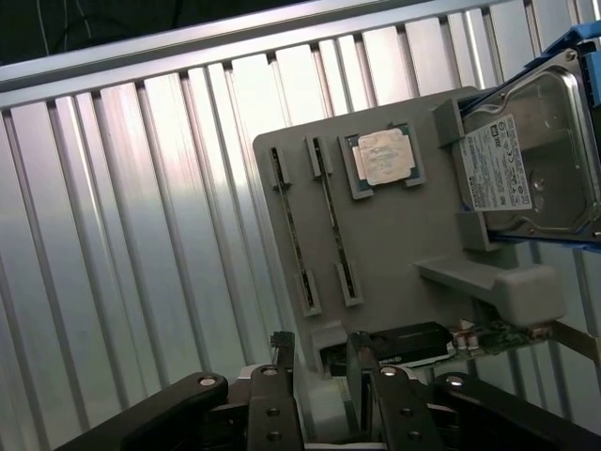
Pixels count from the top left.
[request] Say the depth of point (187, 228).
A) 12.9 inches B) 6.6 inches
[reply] A)
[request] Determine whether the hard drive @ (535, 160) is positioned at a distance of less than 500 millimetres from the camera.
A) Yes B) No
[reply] A)
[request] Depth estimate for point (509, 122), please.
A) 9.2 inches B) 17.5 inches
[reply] A)
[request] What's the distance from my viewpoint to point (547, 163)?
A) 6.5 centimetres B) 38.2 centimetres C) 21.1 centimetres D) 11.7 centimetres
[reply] C)
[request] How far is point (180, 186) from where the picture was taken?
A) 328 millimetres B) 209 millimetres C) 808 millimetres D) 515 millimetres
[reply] A)
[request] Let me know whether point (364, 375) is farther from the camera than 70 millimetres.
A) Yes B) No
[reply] A)
